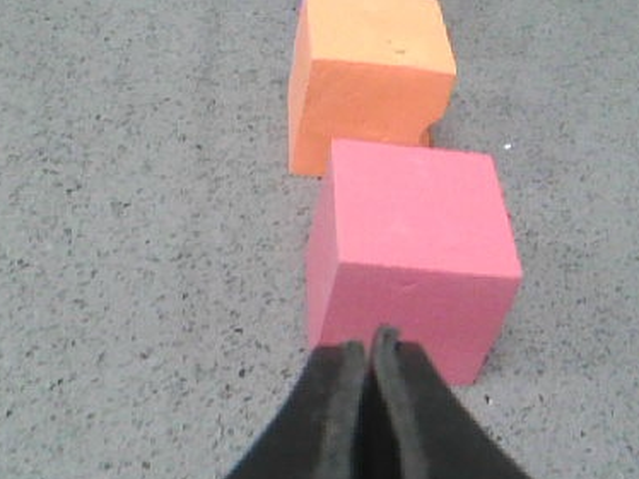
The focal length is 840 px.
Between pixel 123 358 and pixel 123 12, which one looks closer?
pixel 123 358

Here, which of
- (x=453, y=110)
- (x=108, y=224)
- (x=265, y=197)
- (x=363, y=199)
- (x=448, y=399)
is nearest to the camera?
(x=448, y=399)

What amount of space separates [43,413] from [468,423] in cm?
20.6

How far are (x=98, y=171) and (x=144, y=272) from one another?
0.192 ft

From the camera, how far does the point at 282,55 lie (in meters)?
0.431

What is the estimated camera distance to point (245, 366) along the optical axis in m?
0.292

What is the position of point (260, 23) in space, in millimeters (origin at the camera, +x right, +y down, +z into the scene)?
(-32, -116, 448)

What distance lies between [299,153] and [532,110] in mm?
143

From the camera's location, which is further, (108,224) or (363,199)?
(108,224)

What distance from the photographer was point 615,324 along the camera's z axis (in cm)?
33.3

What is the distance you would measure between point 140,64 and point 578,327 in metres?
0.235

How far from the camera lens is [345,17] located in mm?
348

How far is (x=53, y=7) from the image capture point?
42.8cm

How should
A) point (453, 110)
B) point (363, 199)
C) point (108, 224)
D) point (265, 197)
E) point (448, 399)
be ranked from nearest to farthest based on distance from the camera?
1. point (448, 399)
2. point (363, 199)
3. point (108, 224)
4. point (265, 197)
5. point (453, 110)

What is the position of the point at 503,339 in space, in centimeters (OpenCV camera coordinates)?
(7.0, 3.8, 31.9)

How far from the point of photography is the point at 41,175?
1.125ft

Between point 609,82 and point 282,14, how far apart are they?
18.7 cm

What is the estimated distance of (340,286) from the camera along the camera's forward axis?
26.0 centimetres

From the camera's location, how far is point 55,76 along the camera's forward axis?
1.276ft

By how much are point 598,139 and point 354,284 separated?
21.9 cm

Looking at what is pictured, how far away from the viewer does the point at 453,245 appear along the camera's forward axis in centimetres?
26.4

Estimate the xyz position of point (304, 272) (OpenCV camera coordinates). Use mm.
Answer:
(-6, 13, 327)

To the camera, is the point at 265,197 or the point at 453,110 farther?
the point at 453,110
